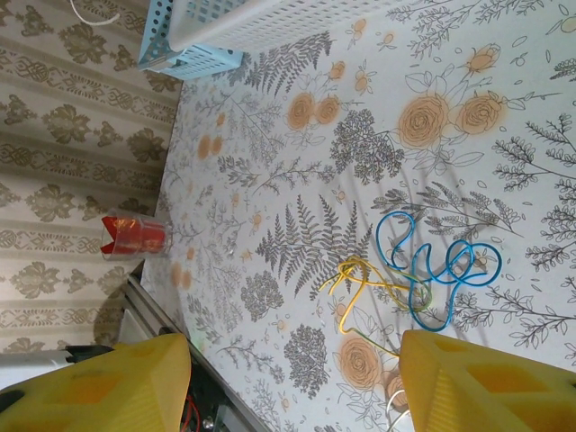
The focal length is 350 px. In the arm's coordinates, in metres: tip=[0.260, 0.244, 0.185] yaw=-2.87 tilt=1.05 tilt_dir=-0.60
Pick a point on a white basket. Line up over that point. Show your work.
White basket: pixel (207, 27)
Going straight down, the gripper lands at: (514, 327)
Error right in the image: about -0.168 m
Error up in the image: about 0.268 m
Image right, in the arm's axes = (cos(yaw), sin(yaw)) = (cos(-2.87), sin(-2.87)) = (-0.963, -0.268)
Image up, in the arm's axes = (-sin(yaw), cos(yaw)) = (0.268, -0.963)
Move = error right * image right + error up * image up = -0.168 * (-0.963, -0.268) + 0.268 * (0.268, -0.963) = (0.234, -0.213) m
Target = tip + move = (0.260, 0.244) + (0.234, -0.213) = (0.494, 0.031) m
Length of the move = sqrt(0.234^2 + (-0.213)^2) = 0.316 m
Lined up before moving (within 0.02 m)? 0.316 >= 0.02, so no
